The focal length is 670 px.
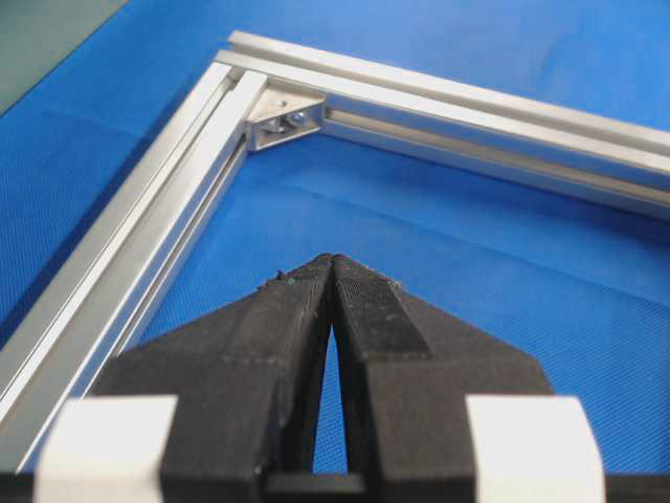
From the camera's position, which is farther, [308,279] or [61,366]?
[61,366]

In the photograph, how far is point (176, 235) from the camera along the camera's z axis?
0.272 metres

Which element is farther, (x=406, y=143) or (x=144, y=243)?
(x=406, y=143)

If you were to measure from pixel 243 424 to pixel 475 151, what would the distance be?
274 millimetres

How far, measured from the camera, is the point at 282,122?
323mm

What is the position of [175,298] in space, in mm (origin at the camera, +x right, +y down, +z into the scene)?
(-60, 21, 272)

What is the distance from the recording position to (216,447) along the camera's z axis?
0.063m

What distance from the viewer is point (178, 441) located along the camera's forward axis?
0.064 m

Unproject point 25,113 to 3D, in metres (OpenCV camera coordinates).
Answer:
(-0.152, -0.068, 0.340)

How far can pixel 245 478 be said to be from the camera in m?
0.060

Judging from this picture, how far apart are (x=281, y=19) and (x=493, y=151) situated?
168mm

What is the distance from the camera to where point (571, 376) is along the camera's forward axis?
258mm

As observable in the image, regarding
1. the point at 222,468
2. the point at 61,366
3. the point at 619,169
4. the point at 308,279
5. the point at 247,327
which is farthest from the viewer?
the point at 619,169

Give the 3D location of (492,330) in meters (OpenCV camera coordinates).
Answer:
(0.069, 0.034, 0.270)

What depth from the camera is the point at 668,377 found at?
0.261 m

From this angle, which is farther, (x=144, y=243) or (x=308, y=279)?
(x=144, y=243)

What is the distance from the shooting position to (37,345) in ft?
0.753

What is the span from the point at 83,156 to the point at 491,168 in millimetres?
197

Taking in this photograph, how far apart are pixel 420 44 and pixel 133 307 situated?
9.62 inches

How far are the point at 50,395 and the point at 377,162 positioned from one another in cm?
18.4

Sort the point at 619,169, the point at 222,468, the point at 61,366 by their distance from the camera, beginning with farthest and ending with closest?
the point at 619,169 > the point at 61,366 > the point at 222,468

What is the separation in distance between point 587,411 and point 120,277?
0.182 meters

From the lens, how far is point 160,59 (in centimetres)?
37.5
